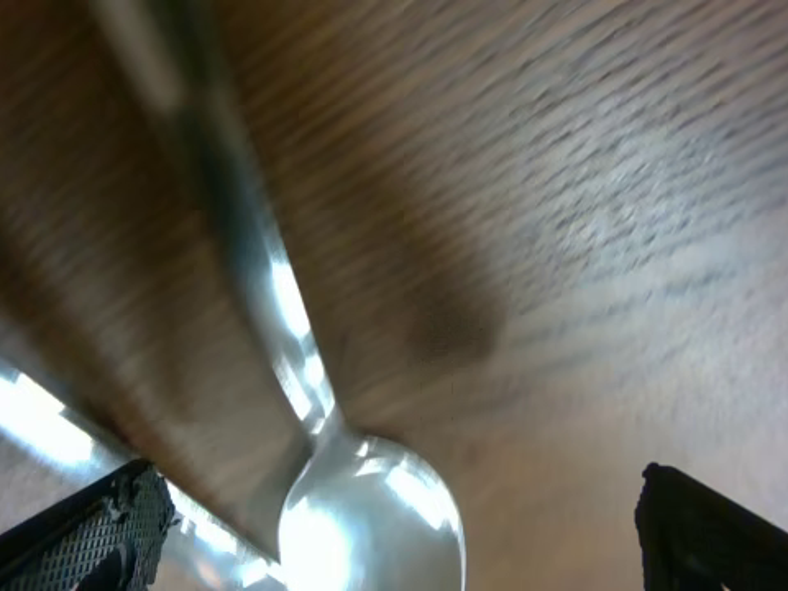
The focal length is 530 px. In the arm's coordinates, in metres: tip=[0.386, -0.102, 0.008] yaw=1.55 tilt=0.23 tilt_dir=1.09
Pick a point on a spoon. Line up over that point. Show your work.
Spoon: at (368, 536)
Going straight down, the gripper lands at: (382, 423)
Offset right in the image ≈ -0.004 m
Offset up in the image ≈ -0.034 m
Image right, in the arm's axes = (cos(yaw), sin(yaw)) = (cos(1.55), sin(1.55)) = (0.021, 1.000)
Image up, in the arm's axes = (-sin(yaw), cos(yaw)) = (-1.000, 0.021)
Move = offset right × image right + offset up × image up = -0.004 × (0.021, 1.000) + (-0.034) × (-1.000, 0.021) = (0.034, -0.005) m
Target = tip + move = (0.386, -0.102) + (0.034, -0.005) = (0.420, -0.107) m
Length of the move = √(0.034² + (-0.005)²) = 0.034 m
Lined up before moving (within 0.02 m)? 0.034 ≥ 0.02, so no
